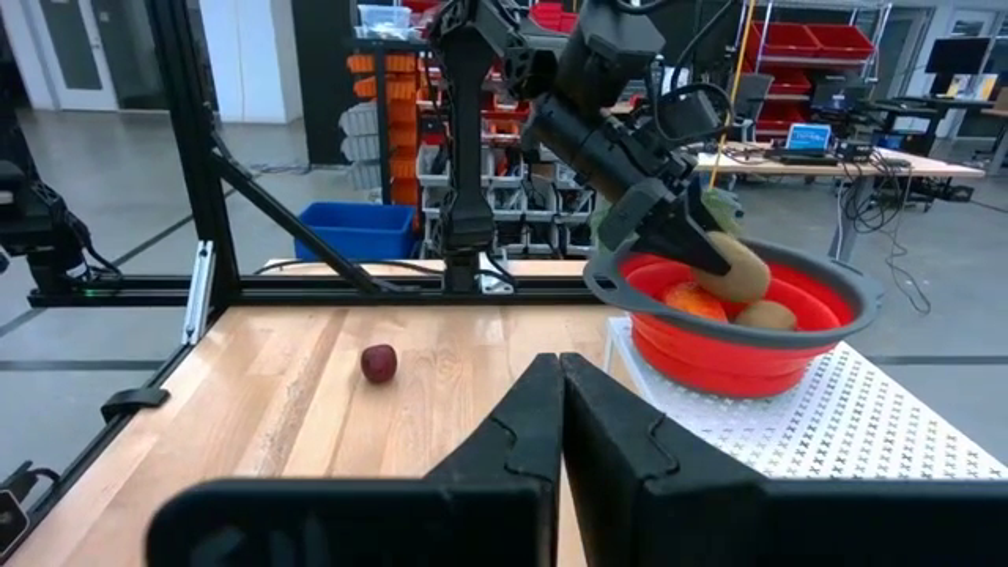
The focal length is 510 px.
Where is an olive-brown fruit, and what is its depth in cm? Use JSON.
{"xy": [741, 285], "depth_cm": 43.5}
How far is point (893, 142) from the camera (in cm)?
451.1
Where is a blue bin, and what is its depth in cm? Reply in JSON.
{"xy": [366, 230], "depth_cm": 243.3}
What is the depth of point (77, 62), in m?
4.92
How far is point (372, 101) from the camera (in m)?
2.71
